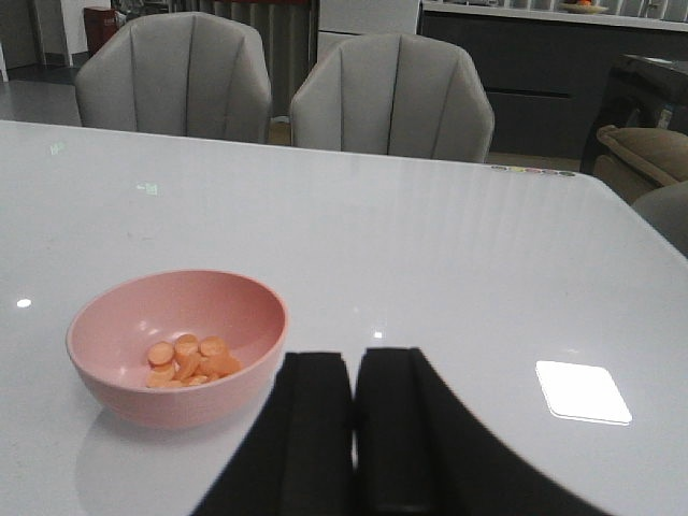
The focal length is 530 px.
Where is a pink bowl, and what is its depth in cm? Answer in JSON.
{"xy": [146, 311], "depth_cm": 37.8}
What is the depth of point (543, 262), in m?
0.591
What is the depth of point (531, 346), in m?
0.447
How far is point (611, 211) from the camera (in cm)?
75.0
